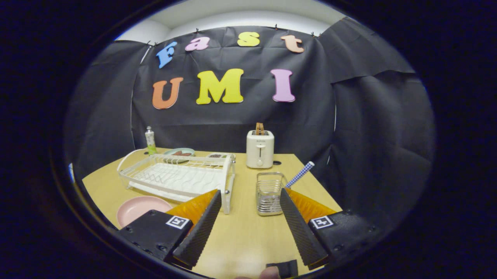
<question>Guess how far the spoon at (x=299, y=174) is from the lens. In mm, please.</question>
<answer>Roughly 223 mm</answer>
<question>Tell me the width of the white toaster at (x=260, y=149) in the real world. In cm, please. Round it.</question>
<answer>Roughly 11 cm</answer>
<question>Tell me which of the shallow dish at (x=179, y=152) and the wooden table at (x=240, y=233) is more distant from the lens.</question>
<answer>The shallow dish</answer>
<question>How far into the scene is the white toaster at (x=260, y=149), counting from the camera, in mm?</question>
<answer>Roughly 504 mm</answer>
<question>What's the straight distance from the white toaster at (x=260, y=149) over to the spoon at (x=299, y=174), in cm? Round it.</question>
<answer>Roughly 29 cm</answer>
